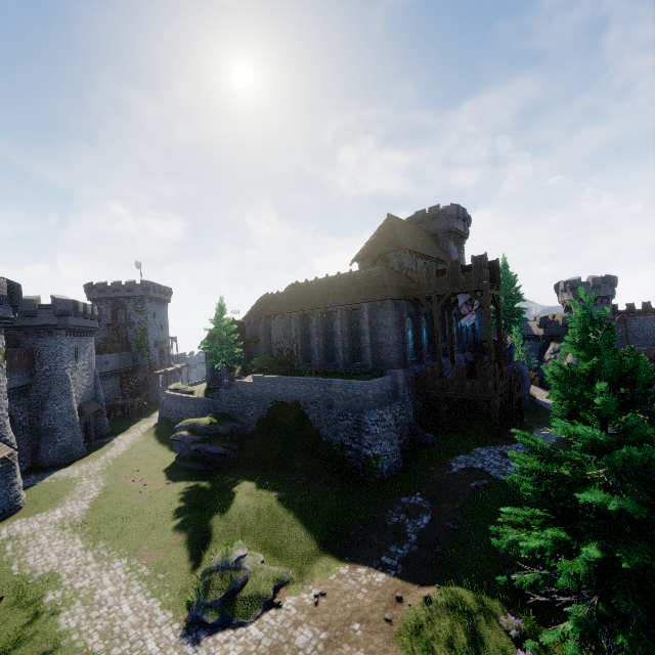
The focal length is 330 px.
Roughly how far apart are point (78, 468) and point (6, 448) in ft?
32.7

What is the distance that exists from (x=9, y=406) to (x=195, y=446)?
18212 mm

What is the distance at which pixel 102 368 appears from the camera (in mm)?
48781

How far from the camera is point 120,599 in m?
15.0

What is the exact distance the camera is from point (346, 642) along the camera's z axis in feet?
39.2

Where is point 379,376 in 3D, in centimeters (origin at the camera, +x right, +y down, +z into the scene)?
(405, 381, 2566)

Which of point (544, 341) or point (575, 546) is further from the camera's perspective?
point (544, 341)

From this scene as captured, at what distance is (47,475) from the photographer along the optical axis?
1208 inches

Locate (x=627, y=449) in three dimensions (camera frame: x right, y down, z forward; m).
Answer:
(6.08, 2.48, 6.63)

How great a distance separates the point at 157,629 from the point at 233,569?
3.35 m

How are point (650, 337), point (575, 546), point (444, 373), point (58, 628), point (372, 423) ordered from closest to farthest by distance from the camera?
point (575, 546) < point (58, 628) < point (372, 423) < point (444, 373) < point (650, 337)

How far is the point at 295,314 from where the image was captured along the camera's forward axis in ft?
110

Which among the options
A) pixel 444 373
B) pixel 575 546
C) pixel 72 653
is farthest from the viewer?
pixel 444 373

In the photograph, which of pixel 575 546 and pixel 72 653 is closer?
pixel 575 546

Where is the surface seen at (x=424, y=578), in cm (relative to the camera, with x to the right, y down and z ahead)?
(410, 1066, 1390)

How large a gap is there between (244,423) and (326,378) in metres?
11.1

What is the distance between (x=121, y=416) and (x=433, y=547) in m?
53.2

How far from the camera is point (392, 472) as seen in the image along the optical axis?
2092 centimetres

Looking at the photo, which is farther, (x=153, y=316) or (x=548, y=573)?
(x=153, y=316)

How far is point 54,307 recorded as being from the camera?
1347 inches

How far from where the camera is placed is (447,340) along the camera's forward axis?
34.7 m

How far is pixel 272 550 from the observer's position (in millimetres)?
17422

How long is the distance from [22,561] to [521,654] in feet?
80.6
